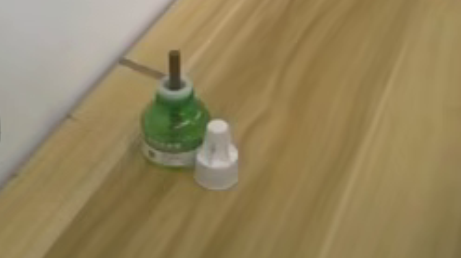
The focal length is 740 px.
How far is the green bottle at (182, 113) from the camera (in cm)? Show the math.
Physical size ≈ 3.8 cm
Opposite edges: (152, 103), (207, 122)
Apparent size = √((207 - 152)² + (122 - 103)²) = 58 px
Depth = focal length · physical size / apparent size = 740 · 3.8 / 58 = 48.5 cm
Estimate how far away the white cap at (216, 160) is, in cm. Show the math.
Physical size ≈ 4.5 cm
Opposite edges: (216, 119), (216, 190)
Apparent size = 190 - 119 = 71 px
Depth = focal length · physical size / apparent size = 740 · 4.5 / 71 = 46.9 cm
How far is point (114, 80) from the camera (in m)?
0.56
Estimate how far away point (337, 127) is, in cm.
50.4
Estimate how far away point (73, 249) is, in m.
0.44
